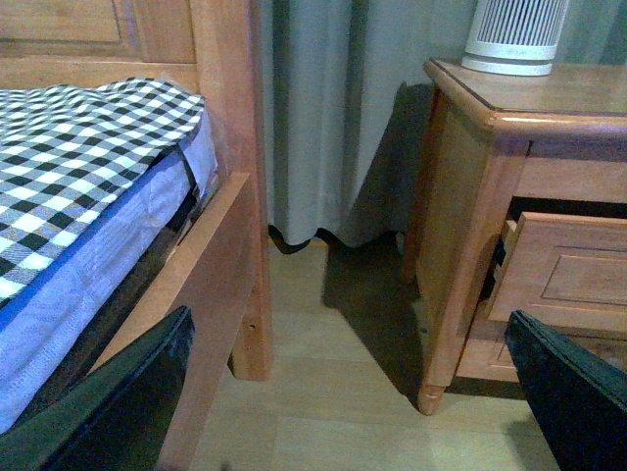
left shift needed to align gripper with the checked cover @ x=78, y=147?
yep
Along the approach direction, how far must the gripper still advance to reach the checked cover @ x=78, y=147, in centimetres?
19 cm ahead.
